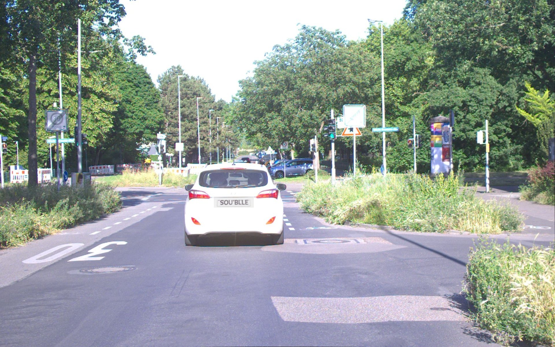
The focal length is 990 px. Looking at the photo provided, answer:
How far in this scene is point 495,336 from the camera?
27.6 feet

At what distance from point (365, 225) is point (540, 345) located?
1533 centimetres

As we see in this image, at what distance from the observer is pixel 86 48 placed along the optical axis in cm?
3616

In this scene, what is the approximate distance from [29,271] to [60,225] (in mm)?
9664

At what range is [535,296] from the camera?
26.7ft

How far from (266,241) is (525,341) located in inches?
449

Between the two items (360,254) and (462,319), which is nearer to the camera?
(462,319)

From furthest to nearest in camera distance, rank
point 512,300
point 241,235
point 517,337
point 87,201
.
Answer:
point 87,201 → point 241,235 → point 512,300 → point 517,337

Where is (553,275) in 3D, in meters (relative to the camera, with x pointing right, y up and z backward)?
(2.53, -0.95, -9.03)

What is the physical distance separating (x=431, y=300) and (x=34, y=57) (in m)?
29.2

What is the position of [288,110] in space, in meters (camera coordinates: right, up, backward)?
(0.97, 4.57, -76.99)

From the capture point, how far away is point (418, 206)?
21346mm

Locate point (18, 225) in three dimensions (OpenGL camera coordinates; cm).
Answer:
(-516, -110, -1989)

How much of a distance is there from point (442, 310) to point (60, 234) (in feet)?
46.2

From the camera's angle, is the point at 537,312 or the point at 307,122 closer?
the point at 537,312

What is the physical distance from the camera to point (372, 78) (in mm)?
73318

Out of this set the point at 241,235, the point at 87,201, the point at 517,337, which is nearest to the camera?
the point at 517,337

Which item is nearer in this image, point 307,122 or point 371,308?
point 371,308

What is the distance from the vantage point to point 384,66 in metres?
77.5

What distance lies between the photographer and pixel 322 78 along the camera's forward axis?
72.9 metres

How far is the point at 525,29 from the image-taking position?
43.8 metres

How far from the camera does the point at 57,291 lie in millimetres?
11703

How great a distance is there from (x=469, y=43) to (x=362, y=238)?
27.1 meters
